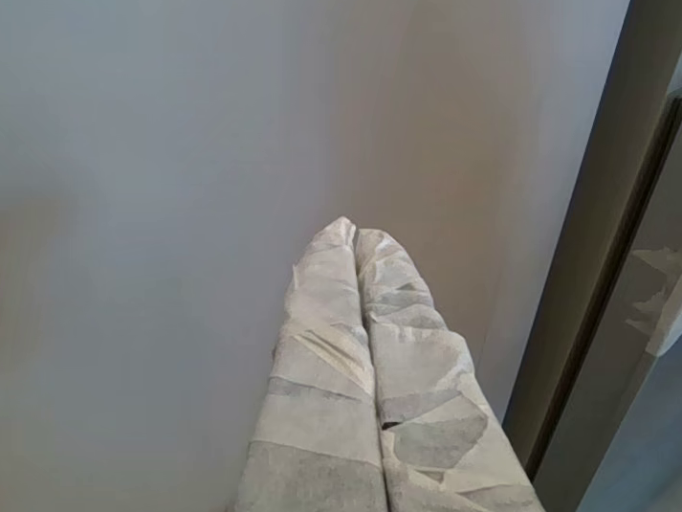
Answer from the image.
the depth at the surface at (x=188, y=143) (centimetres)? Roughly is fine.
24 cm

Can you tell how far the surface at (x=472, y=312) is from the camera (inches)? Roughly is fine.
19 in

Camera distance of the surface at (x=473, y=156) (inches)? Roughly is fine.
15 in

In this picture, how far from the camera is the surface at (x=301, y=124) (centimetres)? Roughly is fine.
27 cm

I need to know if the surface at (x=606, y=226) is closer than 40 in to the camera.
yes

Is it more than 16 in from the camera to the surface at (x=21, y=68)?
no

